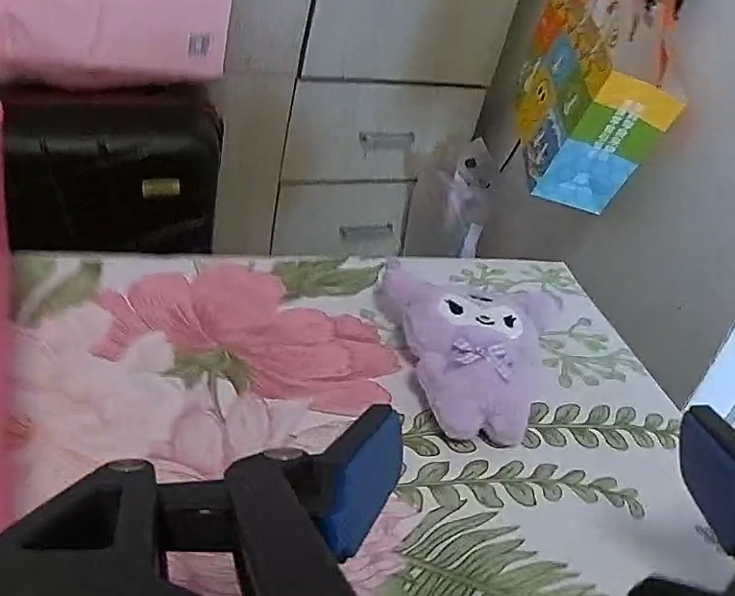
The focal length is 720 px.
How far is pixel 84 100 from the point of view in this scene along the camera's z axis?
805mm

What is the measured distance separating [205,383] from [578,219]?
725 millimetres

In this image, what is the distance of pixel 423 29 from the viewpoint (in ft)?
3.472

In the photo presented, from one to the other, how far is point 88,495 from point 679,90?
809 millimetres

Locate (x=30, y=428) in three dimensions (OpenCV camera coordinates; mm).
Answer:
(-161, 61, 306)

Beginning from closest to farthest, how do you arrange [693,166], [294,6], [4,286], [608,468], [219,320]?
[4,286] → [608,468] → [219,320] → [693,166] → [294,6]

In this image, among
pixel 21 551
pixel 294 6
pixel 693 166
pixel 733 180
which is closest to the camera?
pixel 21 551

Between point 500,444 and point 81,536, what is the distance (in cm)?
29.7

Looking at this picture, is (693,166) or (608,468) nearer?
(608,468)

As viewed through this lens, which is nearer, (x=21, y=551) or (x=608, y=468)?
(x=21, y=551)

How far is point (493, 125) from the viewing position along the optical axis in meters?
1.178

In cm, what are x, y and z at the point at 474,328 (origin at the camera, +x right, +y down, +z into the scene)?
(5.6, 1.6, 37.4)

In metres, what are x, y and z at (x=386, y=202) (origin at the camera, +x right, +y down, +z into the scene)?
(0.032, -0.169, 1.260)

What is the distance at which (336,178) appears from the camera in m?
1.195

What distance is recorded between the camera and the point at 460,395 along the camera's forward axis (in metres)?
0.349

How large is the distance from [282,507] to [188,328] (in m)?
0.307

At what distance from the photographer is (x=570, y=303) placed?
1.573 ft

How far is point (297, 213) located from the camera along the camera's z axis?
121.1cm

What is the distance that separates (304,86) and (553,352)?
2.471ft

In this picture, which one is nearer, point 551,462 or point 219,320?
point 551,462

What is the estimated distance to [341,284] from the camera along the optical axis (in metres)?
0.438

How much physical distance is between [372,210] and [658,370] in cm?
61.4

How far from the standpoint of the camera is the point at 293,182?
116.9cm
